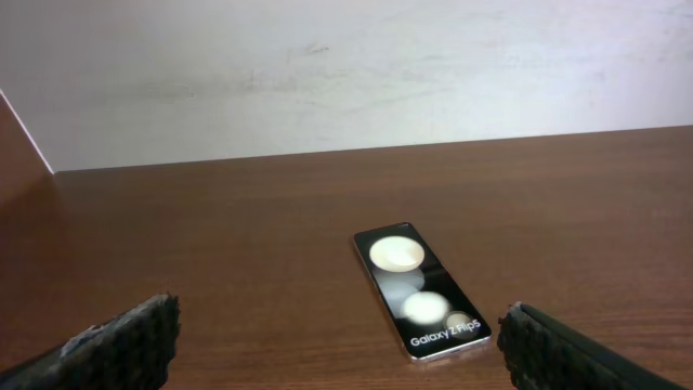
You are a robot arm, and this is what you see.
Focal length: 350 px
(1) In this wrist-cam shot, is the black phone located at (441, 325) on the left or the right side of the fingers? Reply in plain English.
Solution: For alignment with the black phone located at (441, 325), the direction of travel is right.
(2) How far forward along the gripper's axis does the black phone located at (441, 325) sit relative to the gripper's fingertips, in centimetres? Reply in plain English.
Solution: In the gripper's forward direction, the gap from the tips to the black phone located at (441, 325) measures 13.7 cm.
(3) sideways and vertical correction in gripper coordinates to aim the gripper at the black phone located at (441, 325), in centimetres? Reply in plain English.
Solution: In the gripper's own frame, pointing the fingers straight at the black phone located at (441, 325) calls for a shift of 7.6 cm right and 14.6 cm down.
